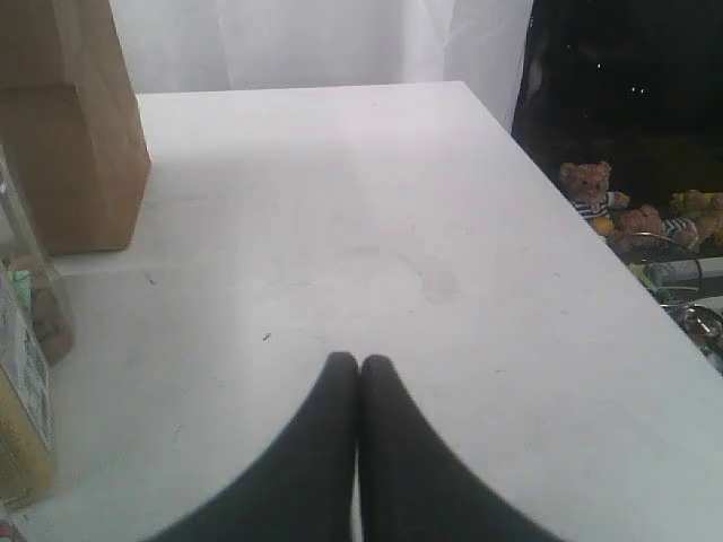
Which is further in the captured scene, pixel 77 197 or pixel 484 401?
pixel 77 197

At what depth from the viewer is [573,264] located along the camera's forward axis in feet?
1.310

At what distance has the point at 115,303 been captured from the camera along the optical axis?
35.7 cm

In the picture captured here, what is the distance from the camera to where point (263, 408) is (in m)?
0.291

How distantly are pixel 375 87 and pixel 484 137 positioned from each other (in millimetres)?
177

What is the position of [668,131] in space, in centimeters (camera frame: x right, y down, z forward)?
(86.3, -32.5, 157.2)

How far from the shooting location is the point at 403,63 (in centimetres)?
77.1

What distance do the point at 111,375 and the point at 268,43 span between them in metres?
0.538

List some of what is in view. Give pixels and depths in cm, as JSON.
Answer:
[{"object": "teddy bear", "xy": [588, 192], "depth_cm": 125.5}]

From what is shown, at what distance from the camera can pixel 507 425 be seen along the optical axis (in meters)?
0.286

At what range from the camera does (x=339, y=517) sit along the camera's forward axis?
63 millimetres

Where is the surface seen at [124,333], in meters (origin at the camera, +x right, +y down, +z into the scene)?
(-0.141, 0.052, 0.335)

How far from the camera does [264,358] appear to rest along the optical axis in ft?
1.047

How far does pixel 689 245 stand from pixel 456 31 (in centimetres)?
66.9

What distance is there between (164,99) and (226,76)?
12.5cm

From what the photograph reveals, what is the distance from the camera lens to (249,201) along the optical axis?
0.461 meters

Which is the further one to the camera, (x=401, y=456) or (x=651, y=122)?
(x=651, y=122)

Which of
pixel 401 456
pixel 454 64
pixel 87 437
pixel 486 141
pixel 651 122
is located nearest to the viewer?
pixel 401 456
